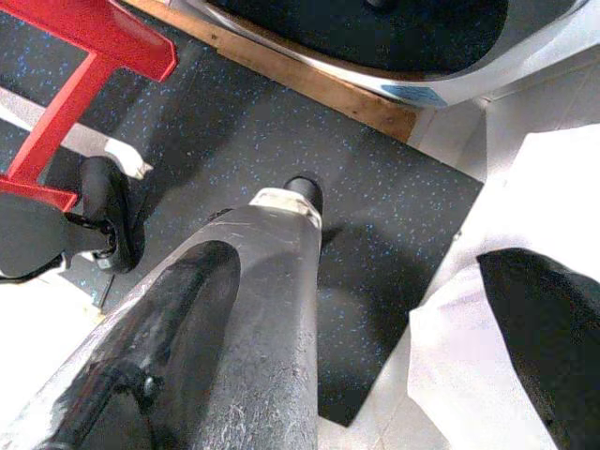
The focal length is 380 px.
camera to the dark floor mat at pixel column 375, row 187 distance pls Roughly 0.605 metres from the viewpoint.
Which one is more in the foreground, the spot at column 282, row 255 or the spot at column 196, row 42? The spot at column 282, row 255 sits closer.
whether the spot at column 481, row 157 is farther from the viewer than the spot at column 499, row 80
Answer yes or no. yes
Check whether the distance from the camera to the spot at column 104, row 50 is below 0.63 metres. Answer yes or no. yes
